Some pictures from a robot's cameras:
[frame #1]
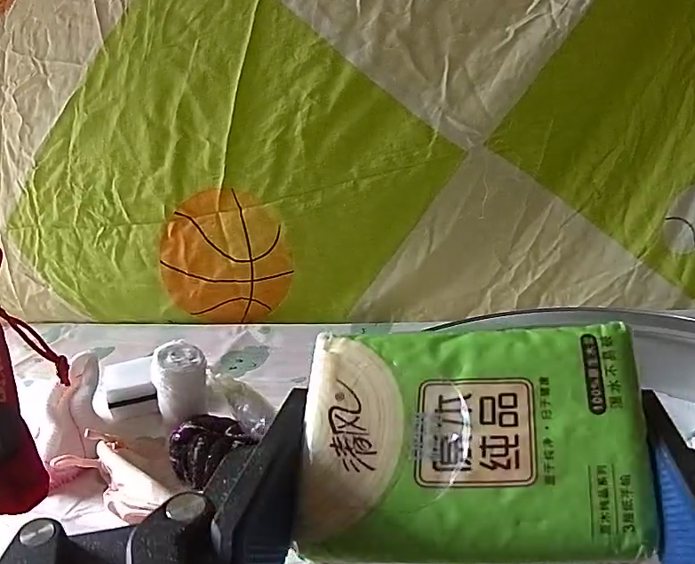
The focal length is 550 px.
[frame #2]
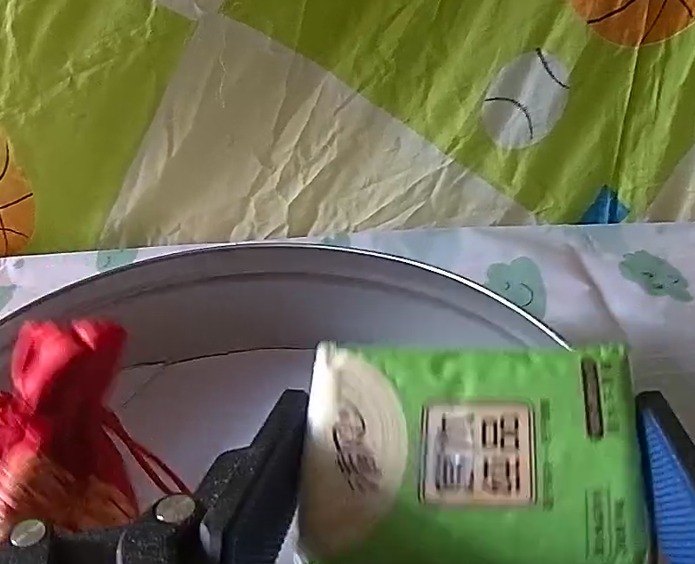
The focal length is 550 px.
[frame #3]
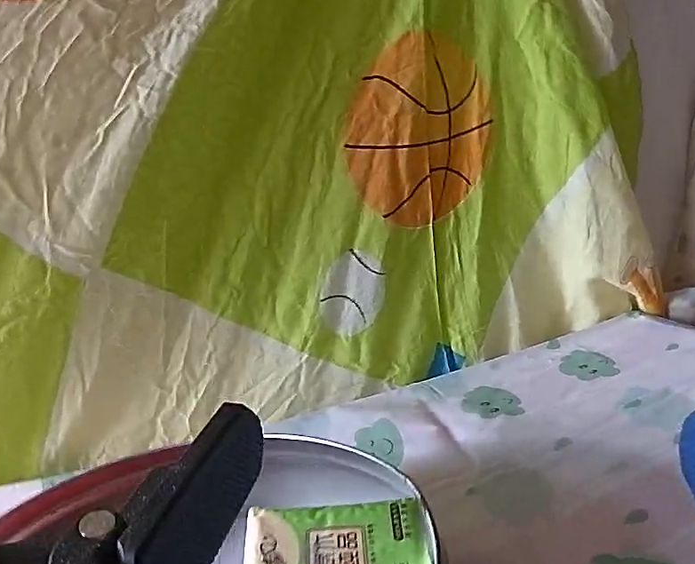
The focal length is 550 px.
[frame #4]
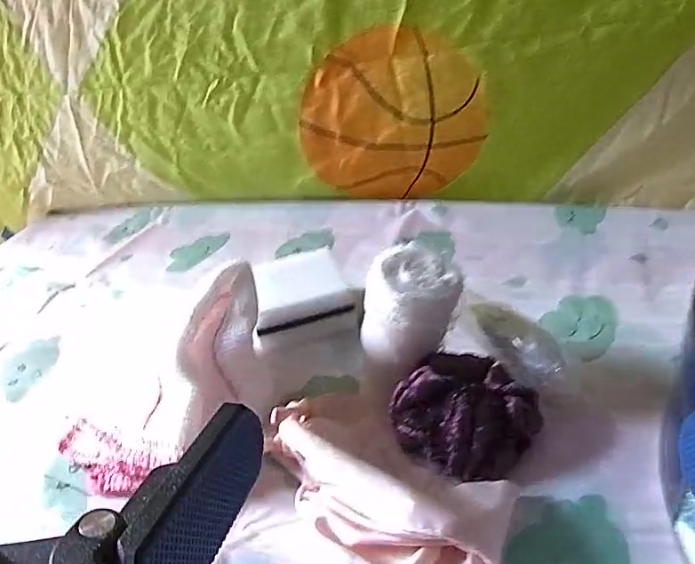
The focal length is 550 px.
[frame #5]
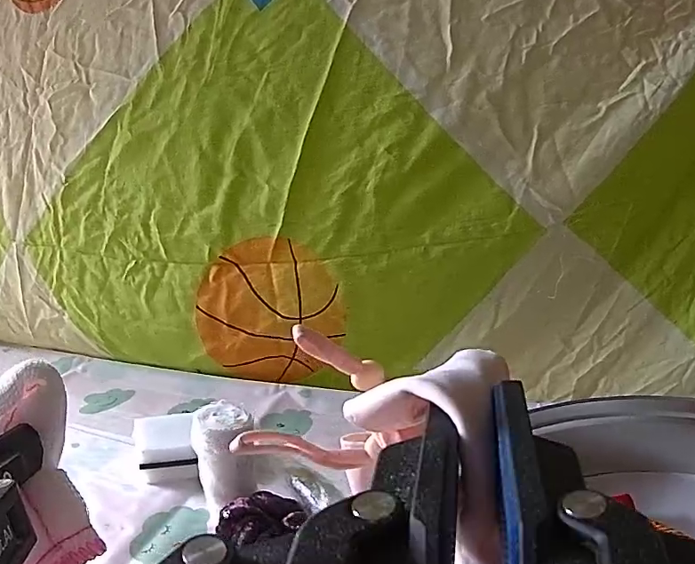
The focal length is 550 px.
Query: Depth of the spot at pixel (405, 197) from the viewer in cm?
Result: 44.8 centimetres
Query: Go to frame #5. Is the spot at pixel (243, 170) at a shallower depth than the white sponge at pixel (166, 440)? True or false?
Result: false
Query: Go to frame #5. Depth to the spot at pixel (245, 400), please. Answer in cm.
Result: 50.5 centimetres
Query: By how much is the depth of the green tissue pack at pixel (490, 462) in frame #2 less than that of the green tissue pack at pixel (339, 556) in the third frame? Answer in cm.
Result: 8.4 centimetres
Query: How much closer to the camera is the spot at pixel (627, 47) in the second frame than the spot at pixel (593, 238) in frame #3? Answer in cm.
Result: 14.3 centimetres
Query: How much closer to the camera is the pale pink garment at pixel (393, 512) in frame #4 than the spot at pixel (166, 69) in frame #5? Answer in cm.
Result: 30.1 centimetres
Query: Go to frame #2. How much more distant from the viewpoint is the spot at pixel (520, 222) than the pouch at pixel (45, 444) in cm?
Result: 25.5 centimetres
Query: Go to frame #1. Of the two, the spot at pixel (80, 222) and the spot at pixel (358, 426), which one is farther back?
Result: the spot at pixel (80, 222)
